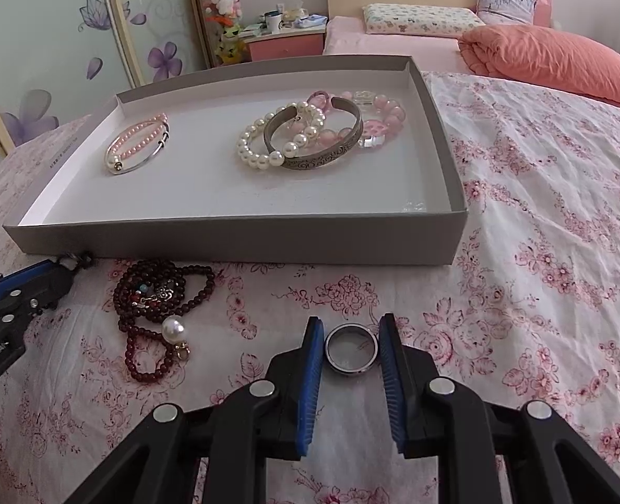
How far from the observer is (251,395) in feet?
0.246

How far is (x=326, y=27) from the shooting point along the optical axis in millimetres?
1513

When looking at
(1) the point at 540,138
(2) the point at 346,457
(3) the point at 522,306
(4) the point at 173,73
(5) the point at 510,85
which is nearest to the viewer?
(2) the point at 346,457

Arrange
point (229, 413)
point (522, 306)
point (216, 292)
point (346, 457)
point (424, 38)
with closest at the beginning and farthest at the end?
point (229, 413) → point (346, 457) → point (522, 306) → point (216, 292) → point (424, 38)

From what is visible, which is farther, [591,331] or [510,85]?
[510,85]

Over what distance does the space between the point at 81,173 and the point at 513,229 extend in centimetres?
35.8

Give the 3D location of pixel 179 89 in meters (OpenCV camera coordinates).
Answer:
(-0.142, -0.167, 0.288)

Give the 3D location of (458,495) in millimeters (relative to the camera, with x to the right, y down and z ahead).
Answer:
(24, 43, 40)

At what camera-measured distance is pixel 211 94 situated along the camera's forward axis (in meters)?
0.285

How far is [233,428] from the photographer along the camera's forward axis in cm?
6.3

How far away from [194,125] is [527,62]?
3.232 feet

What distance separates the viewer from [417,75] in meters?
0.214

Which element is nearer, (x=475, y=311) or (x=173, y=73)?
(x=475, y=311)

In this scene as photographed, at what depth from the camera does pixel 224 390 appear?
4.70 inches

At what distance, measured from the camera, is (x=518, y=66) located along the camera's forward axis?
707 millimetres

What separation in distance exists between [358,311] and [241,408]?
0.076 m

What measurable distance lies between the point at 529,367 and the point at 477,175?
0.120m

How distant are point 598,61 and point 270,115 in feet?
3.890

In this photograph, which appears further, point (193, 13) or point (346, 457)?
point (193, 13)

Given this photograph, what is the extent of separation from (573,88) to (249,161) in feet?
3.608

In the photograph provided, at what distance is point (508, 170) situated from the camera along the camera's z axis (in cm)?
17.8

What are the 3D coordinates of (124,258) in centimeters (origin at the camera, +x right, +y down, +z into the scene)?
(-11.0, 0.4, 16.7)

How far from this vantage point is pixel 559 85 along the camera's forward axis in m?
0.691
